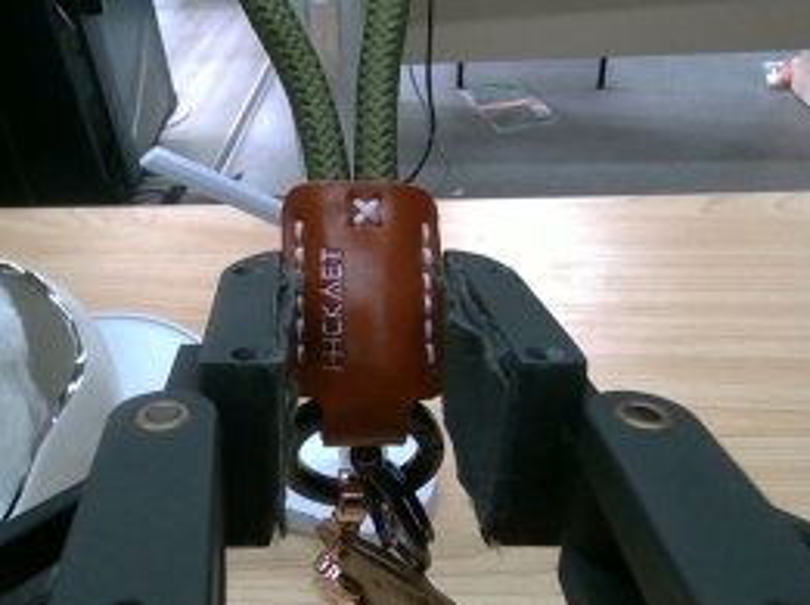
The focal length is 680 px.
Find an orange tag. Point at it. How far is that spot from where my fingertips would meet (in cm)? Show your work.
Where the fingertips would meet: pixel (362, 312), depth: about 11.2 cm
Orange tag: pixel (361, 249), depth: about 9.5 cm
Forward = object depth - fingertip depth = 9.5 - 11.2 = -1.7 cm
Right of the fingertips: about -0.1 cm
Down from the fingertips: about -1.0 cm
Distance = sqrt(forward^2 + right^2 + down^2) = sqrt((-1.7)^2 + (-0.1)^2 + (-1.0)^2) = 2.0 cm
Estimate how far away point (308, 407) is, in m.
0.095
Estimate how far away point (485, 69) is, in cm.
219.0
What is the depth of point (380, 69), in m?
0.110
